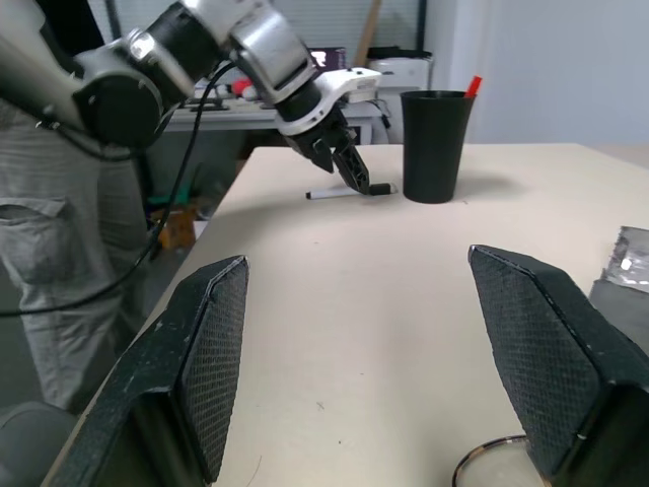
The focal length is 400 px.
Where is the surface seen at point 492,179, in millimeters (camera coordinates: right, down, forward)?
(225, -83, 516)

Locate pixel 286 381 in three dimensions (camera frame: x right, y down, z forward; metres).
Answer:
(-0.018, 0.076, 0.217)

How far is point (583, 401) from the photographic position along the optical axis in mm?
60

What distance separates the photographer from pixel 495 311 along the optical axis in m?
0.089

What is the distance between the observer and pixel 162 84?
1.068 ft

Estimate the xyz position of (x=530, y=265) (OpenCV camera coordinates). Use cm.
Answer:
(4.2, 0.4, 7.9)

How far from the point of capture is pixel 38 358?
35.57 inches

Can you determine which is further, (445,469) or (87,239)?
(87,239)

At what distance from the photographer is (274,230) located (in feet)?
1.328

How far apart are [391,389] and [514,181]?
0.399 meters

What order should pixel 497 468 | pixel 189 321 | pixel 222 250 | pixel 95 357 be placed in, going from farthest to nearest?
pixel 95 357
pixel 222 250
pixel 497 468
pixel 189 321

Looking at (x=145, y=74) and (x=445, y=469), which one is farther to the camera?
(x=145, y=74)

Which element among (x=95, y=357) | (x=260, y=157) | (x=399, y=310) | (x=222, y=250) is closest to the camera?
(x=399, y=310)

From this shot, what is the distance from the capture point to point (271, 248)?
368 mm

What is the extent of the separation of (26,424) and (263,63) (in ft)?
1.198

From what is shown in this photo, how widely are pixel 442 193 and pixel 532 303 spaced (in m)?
0.382

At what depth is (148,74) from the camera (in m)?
0.319

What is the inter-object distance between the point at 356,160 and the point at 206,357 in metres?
0.392

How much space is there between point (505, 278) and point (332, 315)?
19.2cm

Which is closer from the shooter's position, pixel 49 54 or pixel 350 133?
pixel 49 54

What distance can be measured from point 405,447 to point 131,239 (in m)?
0.995

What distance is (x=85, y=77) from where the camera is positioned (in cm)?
29.9

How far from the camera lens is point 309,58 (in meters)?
0.364
